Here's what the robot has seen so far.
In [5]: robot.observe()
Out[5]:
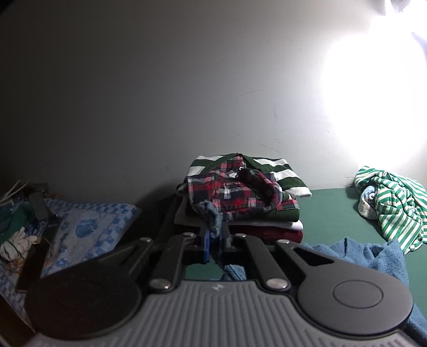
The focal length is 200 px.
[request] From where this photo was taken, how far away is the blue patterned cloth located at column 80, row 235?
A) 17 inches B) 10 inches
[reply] A
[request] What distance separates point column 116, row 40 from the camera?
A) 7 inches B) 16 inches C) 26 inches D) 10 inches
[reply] B
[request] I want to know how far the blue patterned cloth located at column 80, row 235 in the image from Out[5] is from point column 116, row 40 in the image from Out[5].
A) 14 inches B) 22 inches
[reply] B
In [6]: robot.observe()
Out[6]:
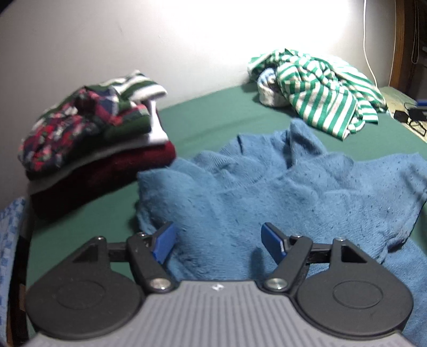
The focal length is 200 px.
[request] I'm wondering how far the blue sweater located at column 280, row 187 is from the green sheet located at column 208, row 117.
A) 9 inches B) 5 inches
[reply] A
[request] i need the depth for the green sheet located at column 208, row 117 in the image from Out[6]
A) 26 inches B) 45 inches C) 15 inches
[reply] C
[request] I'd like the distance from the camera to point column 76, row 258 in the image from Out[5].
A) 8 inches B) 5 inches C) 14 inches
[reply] C
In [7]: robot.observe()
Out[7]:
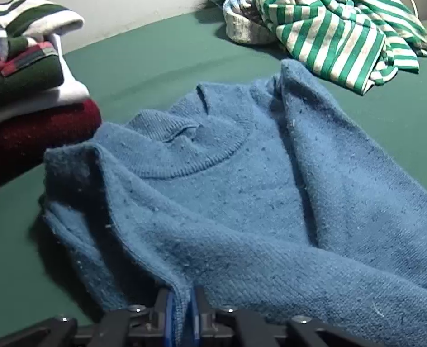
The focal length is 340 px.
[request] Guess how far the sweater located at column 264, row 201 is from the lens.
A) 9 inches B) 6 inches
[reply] A
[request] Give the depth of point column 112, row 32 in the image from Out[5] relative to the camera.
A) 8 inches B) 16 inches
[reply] B
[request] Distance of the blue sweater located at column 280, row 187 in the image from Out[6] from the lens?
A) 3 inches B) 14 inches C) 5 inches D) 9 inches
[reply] D
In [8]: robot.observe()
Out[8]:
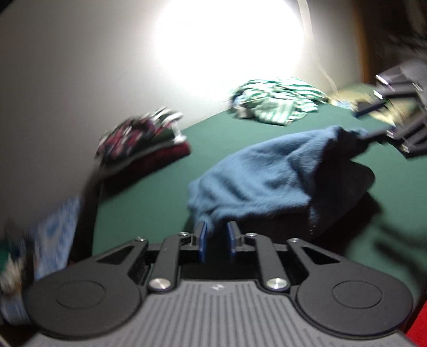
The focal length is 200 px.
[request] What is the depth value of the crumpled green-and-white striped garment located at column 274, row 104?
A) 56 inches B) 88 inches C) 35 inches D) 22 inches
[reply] D
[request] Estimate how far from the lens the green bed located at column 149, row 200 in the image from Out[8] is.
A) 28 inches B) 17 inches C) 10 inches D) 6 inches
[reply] B
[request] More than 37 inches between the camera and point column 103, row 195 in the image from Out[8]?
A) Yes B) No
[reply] B
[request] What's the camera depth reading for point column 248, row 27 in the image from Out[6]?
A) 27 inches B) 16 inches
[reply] B
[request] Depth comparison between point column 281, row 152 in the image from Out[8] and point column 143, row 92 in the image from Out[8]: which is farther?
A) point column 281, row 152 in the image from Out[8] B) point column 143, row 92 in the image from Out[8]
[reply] B
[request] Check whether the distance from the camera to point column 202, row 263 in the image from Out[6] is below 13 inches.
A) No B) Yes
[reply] B
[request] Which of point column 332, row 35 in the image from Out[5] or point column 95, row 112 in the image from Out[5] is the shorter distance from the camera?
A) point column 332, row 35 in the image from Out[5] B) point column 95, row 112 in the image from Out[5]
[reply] A
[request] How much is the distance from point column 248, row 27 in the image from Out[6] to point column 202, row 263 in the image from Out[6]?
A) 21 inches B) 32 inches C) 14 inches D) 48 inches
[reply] A
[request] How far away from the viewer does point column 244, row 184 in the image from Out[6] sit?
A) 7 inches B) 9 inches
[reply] B
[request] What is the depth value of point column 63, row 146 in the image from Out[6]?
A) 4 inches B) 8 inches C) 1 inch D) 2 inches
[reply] B
